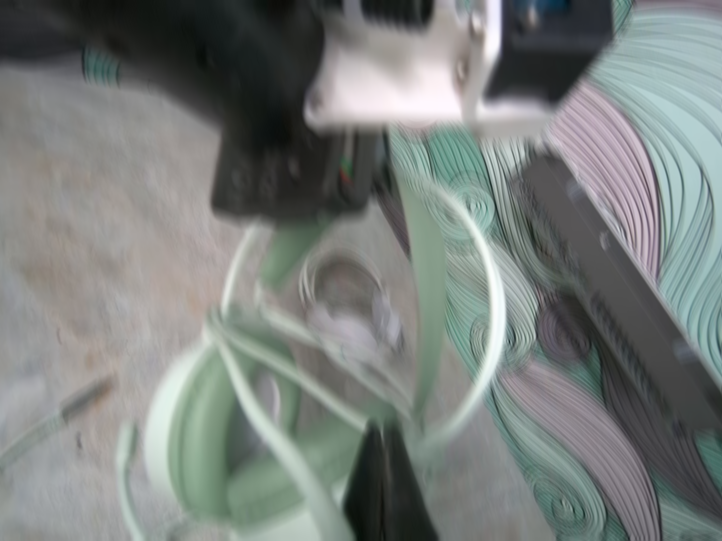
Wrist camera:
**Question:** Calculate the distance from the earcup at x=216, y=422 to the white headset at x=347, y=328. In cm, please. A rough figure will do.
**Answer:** About 31 centimetres.

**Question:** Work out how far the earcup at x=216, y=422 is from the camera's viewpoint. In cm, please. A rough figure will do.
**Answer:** About 17 centimetres.

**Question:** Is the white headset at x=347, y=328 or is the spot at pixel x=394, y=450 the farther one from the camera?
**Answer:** The white headset at x=347, y=328.

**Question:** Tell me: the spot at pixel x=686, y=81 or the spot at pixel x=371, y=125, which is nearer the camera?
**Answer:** The spot at pixel x=371, y=125.

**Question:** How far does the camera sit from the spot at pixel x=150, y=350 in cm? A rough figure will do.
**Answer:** About 41 centimetres.

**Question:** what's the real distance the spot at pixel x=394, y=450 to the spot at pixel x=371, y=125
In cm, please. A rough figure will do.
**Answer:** About 10 centimetres.

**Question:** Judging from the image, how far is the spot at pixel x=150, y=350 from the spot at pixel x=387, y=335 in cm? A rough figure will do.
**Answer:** About 33 centimetres.

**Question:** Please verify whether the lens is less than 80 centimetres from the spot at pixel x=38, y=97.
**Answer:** Yes.

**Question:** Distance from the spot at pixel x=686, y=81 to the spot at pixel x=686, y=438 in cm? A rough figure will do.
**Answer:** About 52 centimetres.

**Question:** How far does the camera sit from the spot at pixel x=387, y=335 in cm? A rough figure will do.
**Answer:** About 51 centimetres.

